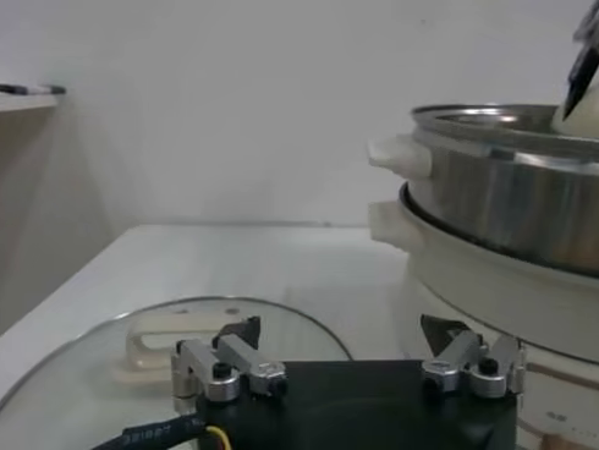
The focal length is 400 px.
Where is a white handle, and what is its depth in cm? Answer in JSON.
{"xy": [397, 153], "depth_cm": 29.6}
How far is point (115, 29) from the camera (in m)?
0.579
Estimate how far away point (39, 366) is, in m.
0.355
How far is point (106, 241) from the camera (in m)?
0.692
